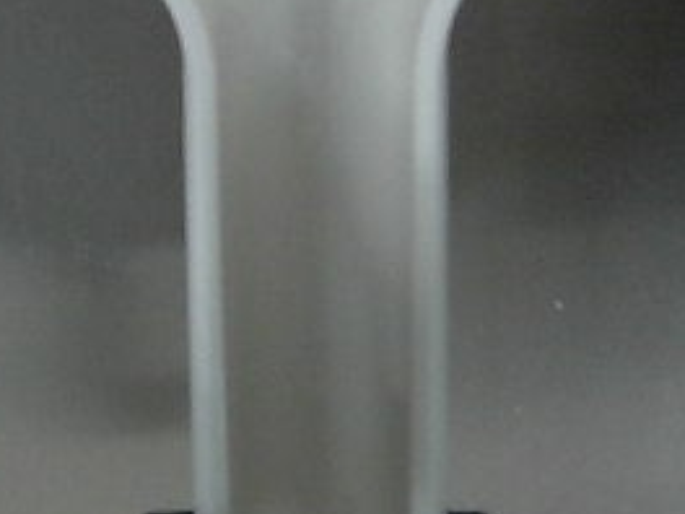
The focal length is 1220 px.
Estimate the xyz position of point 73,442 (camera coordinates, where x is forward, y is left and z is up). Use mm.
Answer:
(244, 55, -38)

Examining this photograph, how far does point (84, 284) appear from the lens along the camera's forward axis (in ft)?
0.766

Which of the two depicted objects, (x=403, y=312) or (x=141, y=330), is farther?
(x=141, y=330)

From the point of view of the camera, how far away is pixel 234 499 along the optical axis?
163 millimetres

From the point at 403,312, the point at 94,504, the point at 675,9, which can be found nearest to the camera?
the point at 403,312

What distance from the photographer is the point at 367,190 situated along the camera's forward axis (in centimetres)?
16.7

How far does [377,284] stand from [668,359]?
100 mm

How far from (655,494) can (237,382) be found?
0.124m

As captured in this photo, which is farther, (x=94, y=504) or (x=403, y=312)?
(x=94, y=504)

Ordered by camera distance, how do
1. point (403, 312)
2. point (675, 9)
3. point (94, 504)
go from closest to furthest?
point (403, 312) → point (675, 9) → point (94, 504)

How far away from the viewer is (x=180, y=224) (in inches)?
9.09

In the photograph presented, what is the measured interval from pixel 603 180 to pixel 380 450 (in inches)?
3.56

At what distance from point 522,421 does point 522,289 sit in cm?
2.8

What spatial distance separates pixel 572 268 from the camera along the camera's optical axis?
23.9cm

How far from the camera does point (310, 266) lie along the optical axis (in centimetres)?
16.8

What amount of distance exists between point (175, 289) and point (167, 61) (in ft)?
0.145

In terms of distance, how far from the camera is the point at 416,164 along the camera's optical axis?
0.532 feet

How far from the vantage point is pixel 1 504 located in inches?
9.74

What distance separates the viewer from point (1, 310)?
0.767 feet

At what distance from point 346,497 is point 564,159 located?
9.2 centimetres

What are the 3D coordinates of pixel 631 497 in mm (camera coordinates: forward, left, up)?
(256, -59, -50)

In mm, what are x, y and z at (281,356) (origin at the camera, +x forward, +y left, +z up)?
(167, 8, -14)
